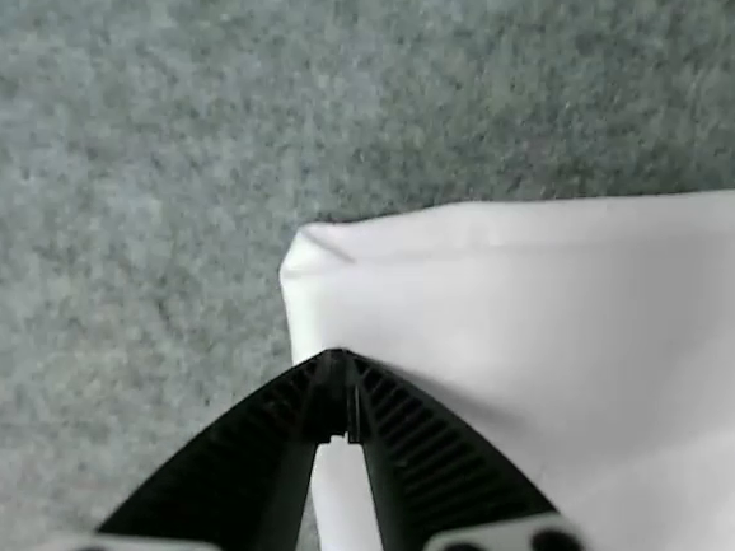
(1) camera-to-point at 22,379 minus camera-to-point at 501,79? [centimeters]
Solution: 2.7 centimetres
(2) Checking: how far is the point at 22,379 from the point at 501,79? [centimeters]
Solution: 12.5 centimetres
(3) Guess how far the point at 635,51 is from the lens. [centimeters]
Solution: 10.7 centimetres
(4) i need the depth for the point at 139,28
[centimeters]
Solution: 10.4 centimetres
